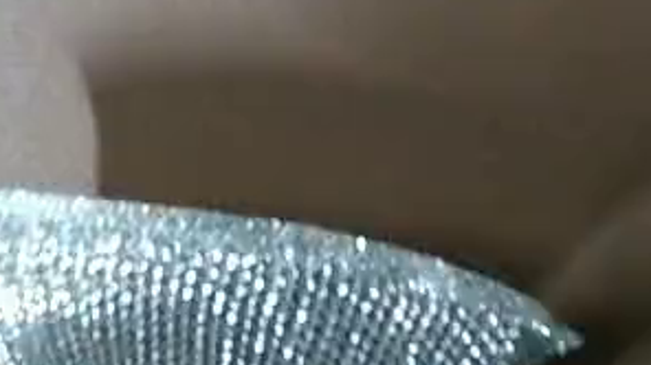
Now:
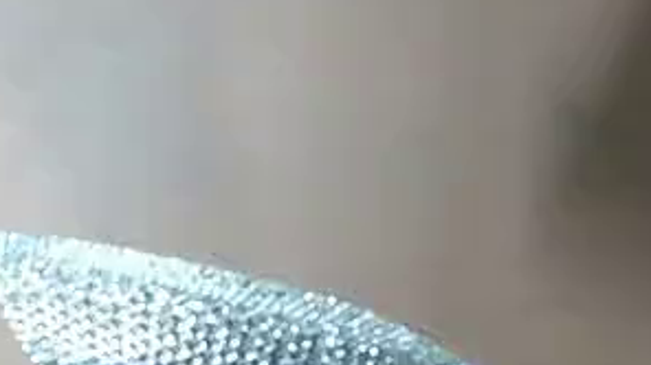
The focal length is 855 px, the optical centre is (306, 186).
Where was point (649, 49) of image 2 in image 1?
out of view
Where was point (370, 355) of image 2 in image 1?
moved
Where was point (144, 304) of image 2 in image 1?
moved
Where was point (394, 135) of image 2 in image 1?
out of view
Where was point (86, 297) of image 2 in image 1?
moved
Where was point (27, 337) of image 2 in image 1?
moved
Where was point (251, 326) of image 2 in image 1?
moved
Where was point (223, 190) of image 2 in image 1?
out of view
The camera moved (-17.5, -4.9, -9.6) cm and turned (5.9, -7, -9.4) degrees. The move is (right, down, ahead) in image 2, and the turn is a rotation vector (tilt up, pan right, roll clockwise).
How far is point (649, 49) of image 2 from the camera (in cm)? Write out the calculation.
Match in image 1: out of view, so can't triangulate
Depth by eye ≈ 21.8 cm
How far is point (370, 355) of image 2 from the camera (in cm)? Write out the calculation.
Match in image 1: it moved, so can't triangulate
Depth by eye ≈ 12.0 cm
